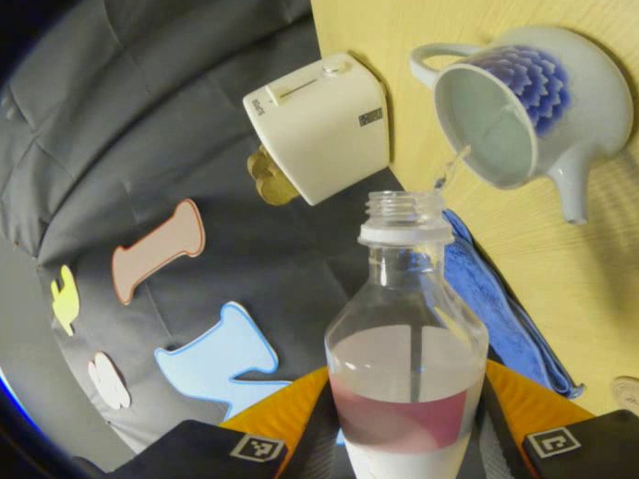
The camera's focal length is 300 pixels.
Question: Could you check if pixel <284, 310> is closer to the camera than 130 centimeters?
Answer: Yep.

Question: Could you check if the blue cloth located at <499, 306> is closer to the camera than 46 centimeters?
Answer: Yep.

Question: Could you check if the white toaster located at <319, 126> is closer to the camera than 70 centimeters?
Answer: Yep.

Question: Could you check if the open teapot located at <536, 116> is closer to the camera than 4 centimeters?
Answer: Nope.

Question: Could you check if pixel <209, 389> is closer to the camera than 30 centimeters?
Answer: Nope.

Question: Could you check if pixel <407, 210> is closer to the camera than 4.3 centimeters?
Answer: Nope.

